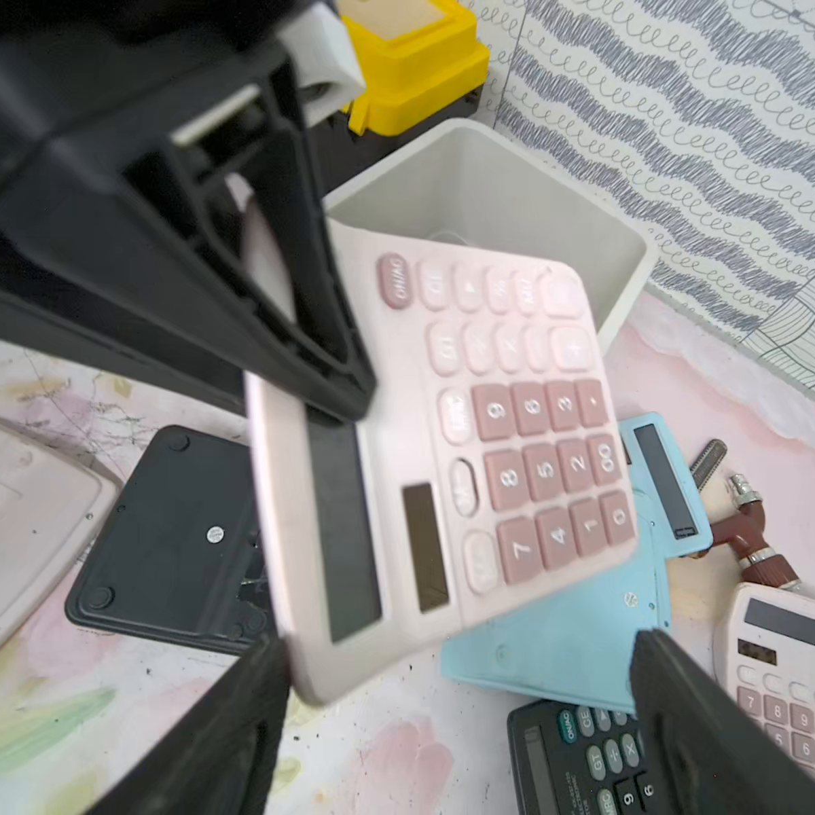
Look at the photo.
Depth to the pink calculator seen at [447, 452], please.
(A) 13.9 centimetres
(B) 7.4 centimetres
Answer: (A) 13.9 centimetres
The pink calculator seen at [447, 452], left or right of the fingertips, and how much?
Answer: Left: 0.4 centimetres
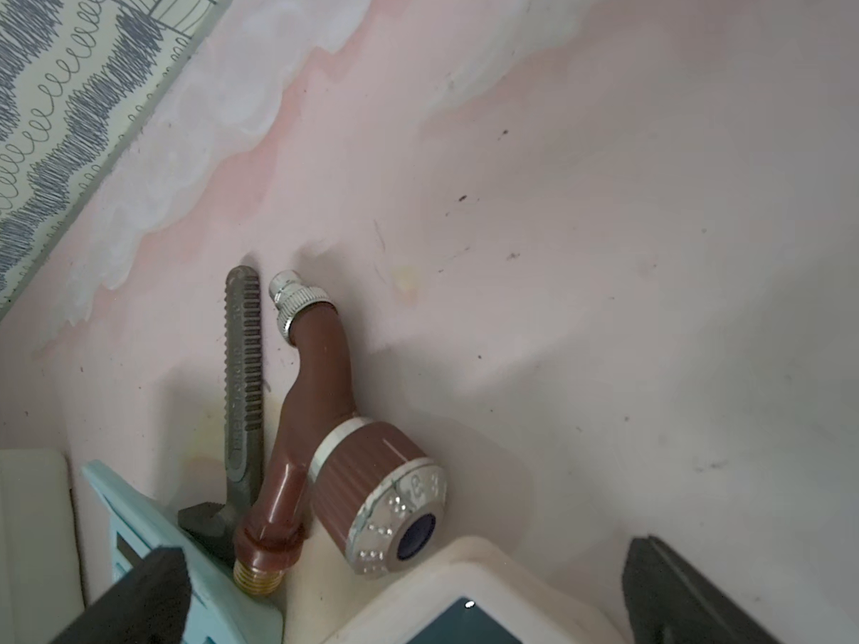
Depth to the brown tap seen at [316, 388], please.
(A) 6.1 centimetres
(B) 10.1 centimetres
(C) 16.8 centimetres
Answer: (C) 16.8 centimetres
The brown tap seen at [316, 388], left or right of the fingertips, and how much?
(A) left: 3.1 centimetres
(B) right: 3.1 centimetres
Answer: (A) left: 3.1 centimetres
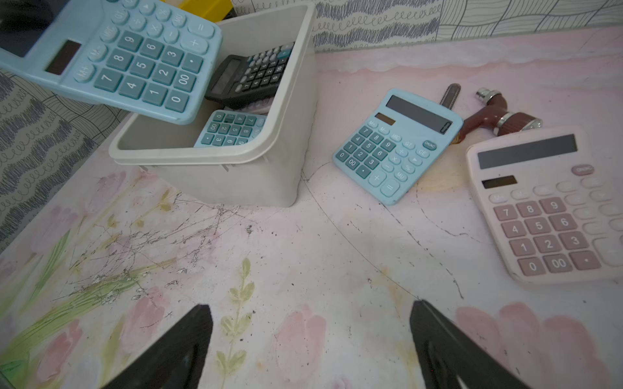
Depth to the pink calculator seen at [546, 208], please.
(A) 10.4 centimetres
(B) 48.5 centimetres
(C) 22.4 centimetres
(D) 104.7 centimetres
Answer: (C) 22.4 centimetres
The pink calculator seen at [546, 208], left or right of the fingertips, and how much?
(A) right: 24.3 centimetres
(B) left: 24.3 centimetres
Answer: (A) right: 24.3 centimetres
